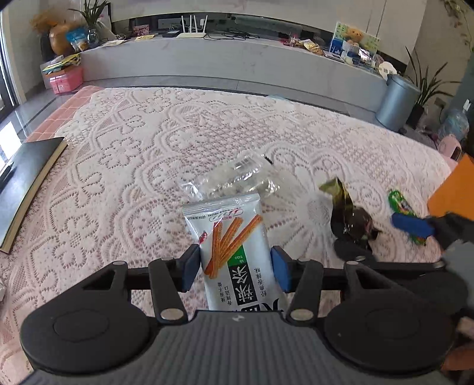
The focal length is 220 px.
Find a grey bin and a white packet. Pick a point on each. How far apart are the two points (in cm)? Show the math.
Grey bin: at (402, 94), depth: about 107.4 cm
White packet: at (239, 278), depth: about 13.4 cm
Offset in the image plane: about 137.3 cm
Depth offset = 107.4 - 13.4 = 94.0 cm
Total distance = sqrt(offset in the image plane^2 + depth offset^2) = sqrt(137.3^2 + 94.0^2) = 166.4 cm
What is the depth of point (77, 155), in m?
0.263
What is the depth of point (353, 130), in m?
0.371
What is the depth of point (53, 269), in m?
0.160
